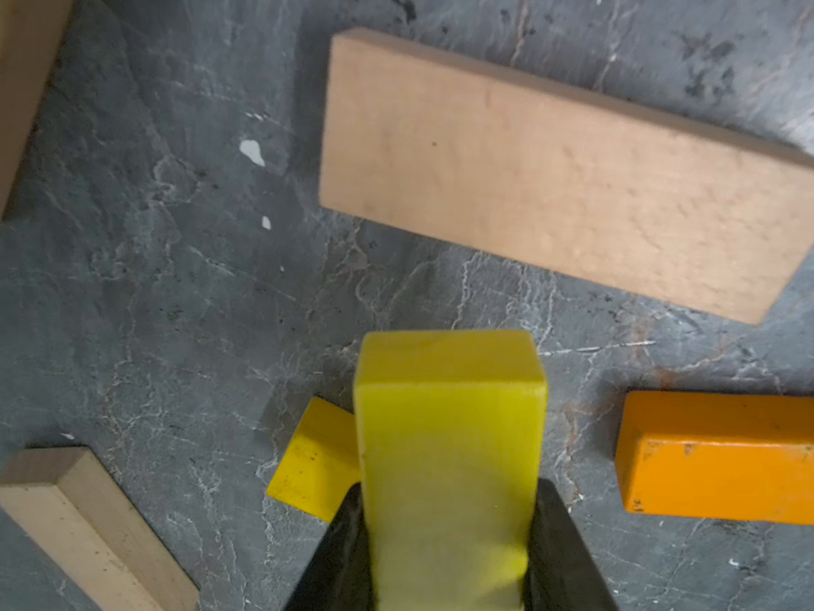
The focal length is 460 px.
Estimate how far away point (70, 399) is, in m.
0.145
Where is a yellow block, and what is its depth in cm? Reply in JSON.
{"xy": [451, 392], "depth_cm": 6.7}
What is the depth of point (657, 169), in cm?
7.6
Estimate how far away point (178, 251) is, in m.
0.113
